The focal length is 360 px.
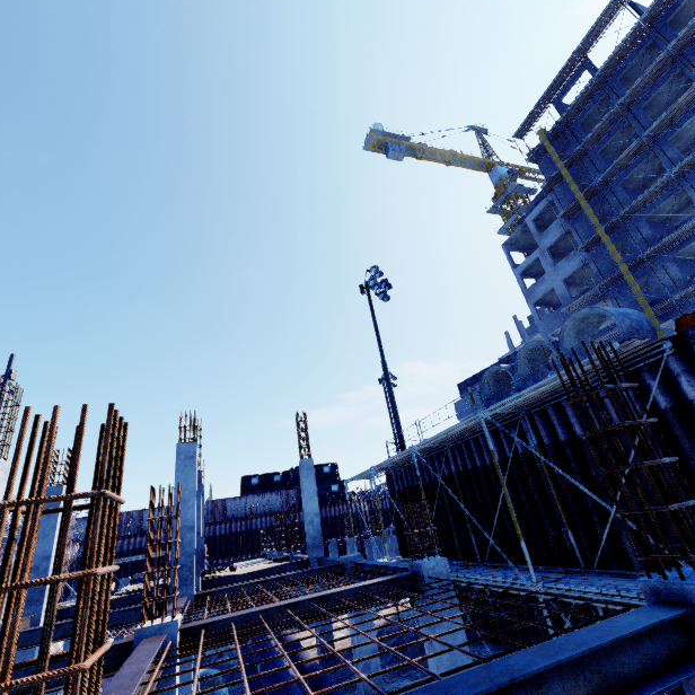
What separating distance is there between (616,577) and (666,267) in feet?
96.1

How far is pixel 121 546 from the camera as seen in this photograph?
3296 centimetres

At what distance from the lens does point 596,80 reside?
3081cm

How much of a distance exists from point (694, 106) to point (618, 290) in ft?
43.8

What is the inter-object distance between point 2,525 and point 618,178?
41.0 m

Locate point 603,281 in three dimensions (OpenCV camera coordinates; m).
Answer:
(21.29, -5.49, 30.25)

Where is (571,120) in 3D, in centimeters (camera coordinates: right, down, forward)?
(2118, -2150, 3437)

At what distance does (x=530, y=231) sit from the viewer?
137ft

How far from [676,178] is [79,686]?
125 feet

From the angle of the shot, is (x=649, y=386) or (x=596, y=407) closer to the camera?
(x=649, y=386)

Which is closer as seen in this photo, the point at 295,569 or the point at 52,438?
the point at 52,438

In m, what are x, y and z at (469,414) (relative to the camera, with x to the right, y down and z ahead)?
(5.93, 3.26, 17.54)

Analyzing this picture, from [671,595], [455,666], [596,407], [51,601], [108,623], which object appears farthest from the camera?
[108,623]

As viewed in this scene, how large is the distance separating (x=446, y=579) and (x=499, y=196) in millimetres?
63726

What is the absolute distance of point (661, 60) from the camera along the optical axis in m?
26.8

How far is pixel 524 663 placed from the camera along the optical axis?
2538mm

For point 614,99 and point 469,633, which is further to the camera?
point 614,99

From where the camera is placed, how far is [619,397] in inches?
152

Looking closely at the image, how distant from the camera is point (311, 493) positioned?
16670mm

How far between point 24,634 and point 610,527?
1406cm

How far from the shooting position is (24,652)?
11.7 meters

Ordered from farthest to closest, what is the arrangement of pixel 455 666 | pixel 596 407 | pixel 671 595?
pixel 596 407, pixel 455 666, pixel 671 595

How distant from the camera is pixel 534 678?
2540 mm
